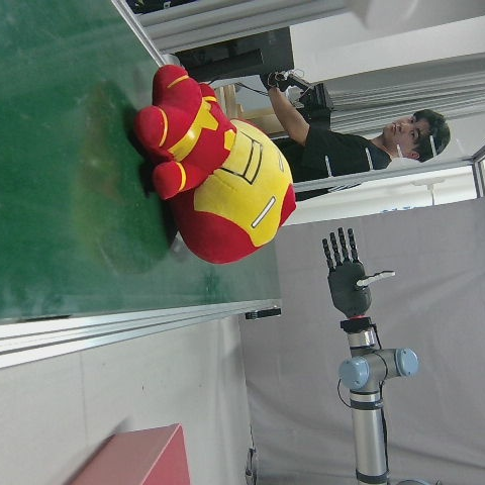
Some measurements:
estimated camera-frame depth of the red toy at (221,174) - 425 mm.
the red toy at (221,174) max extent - 195 mm.
